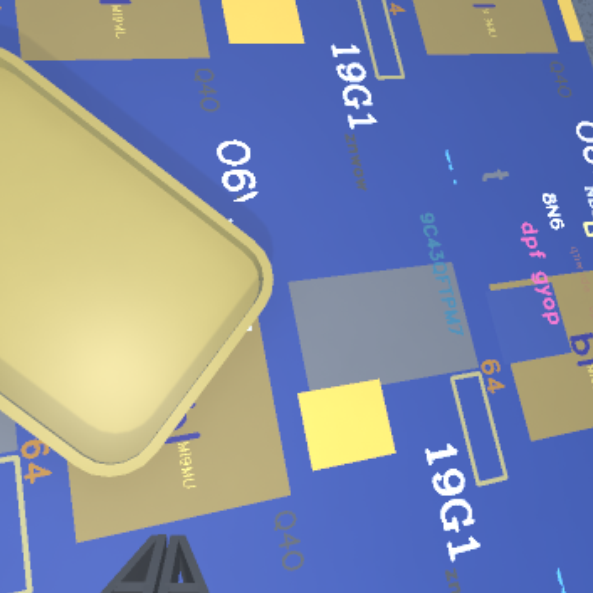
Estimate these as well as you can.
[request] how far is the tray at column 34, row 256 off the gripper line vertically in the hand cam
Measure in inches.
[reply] up 1.2
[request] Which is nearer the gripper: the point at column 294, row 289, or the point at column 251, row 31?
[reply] point at column 294, row 289
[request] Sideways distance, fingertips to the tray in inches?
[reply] left 4.1
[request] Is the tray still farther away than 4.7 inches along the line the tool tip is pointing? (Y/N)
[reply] Y
